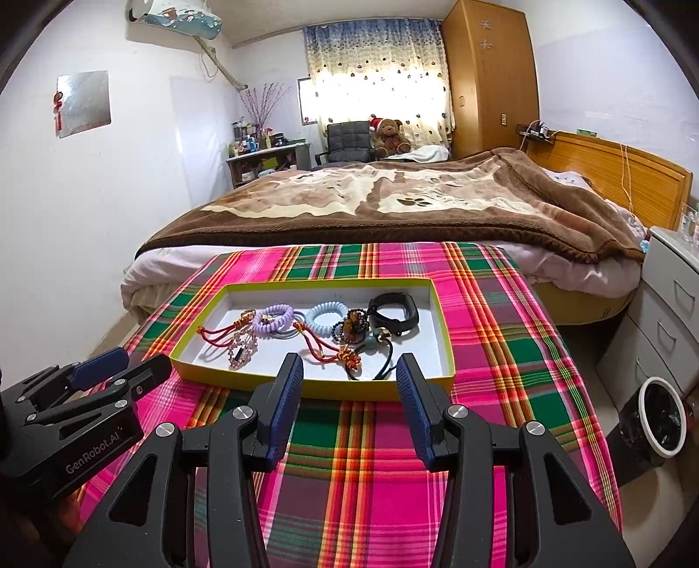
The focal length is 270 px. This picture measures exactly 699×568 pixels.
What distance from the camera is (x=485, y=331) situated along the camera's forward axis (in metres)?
0.27

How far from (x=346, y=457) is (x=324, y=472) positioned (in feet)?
0.07

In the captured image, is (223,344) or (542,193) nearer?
(223,344)

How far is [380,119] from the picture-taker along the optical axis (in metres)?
2.18

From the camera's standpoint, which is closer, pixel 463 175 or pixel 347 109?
pixel 463 175

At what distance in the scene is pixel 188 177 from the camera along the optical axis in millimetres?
1676

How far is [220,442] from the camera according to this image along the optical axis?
0.198 ft

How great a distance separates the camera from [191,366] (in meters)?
0.22

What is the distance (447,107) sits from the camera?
198.4 cm

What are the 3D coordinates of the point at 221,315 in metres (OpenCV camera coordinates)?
(-0.170, 0.030, 0.335)

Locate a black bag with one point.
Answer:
(660, 415)

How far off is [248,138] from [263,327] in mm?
2631

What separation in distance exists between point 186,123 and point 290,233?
1872mm

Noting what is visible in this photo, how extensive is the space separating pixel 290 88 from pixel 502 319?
290.1 cm

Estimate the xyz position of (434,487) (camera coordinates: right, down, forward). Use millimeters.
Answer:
(61, 137, 145)

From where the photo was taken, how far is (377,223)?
1.986ft

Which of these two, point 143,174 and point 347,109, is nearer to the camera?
point 143,174

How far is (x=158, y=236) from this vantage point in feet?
2.38
